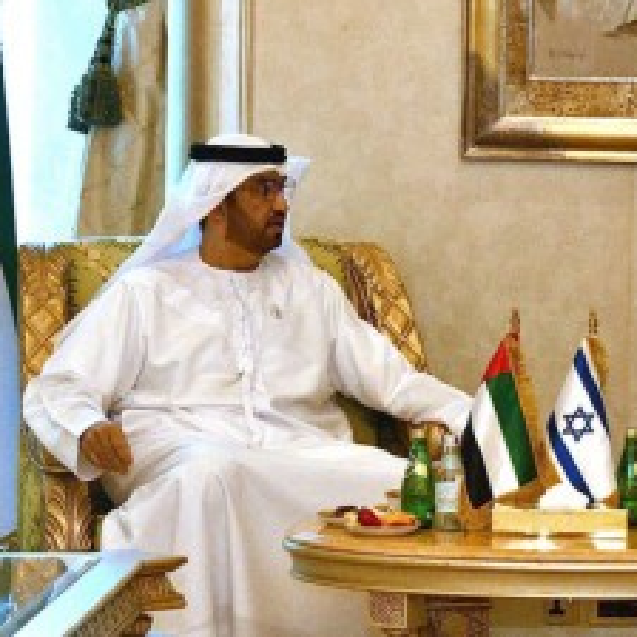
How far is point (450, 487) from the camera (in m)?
5.938
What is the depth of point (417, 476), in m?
5.977
